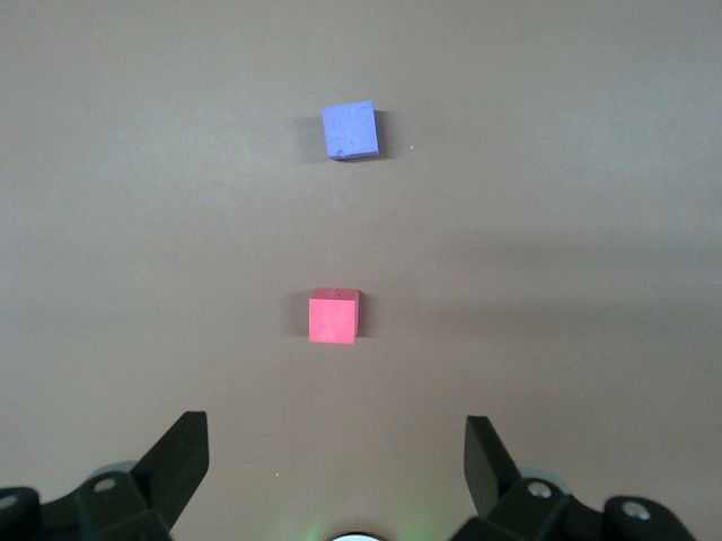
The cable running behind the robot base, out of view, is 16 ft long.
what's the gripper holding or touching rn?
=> Nothing, it's empty.
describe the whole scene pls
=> Two small cubes, one blue and one pink, sit on a plain grey surface, with the blue one higher up in the frame. Two black gripper fingers reach in from the bottom corners, and part of a round, light-colored shape shows at the bottom edge between them.
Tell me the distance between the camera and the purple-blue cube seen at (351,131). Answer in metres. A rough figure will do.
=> 0.52 meters
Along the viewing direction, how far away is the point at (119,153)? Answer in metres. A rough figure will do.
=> 0.60 meters
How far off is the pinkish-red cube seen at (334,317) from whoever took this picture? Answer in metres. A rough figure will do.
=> 0.56 meters
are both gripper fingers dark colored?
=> Yes, both are black.
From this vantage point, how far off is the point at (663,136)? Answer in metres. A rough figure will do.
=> 0.56 meters
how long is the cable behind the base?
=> 16 ft
